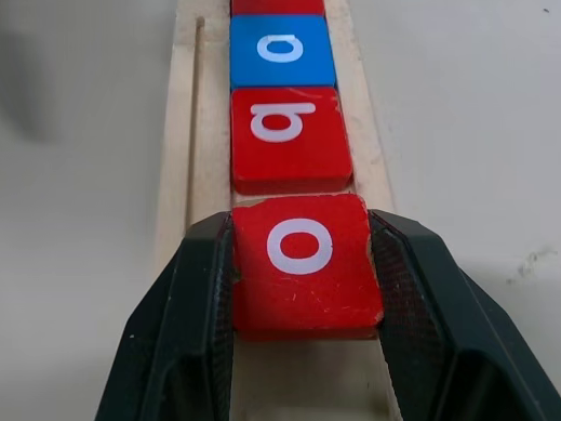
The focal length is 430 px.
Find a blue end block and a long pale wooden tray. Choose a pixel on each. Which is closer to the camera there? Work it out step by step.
Blue end block: at (277, 51), depth ≈ 13.1 cm
Long pale wooden tray: at (320, 392), depth ≈ 9.2 cm
Depths: 9.2 < 13.1
Answer: long pale wooden tray
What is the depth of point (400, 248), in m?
0.08
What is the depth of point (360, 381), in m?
0.09
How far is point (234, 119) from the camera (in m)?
0.12
